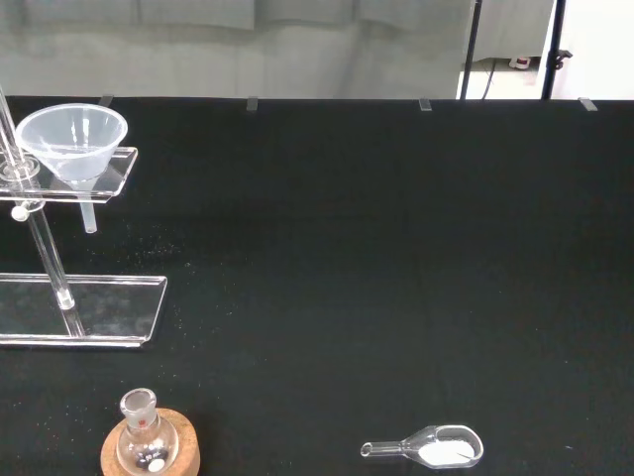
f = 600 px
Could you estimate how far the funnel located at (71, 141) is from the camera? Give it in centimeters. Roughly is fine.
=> I'd estimate 55 centimeters.
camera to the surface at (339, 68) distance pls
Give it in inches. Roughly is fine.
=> I'd estimate 56 inches.
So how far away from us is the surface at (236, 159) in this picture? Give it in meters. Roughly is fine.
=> Looks like 0.91 meters.
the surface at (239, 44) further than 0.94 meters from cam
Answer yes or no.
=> yes
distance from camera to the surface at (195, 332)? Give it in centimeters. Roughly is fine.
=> About 65 centimeters.
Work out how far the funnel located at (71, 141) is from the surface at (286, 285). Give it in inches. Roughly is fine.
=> It comes to 11 inches.
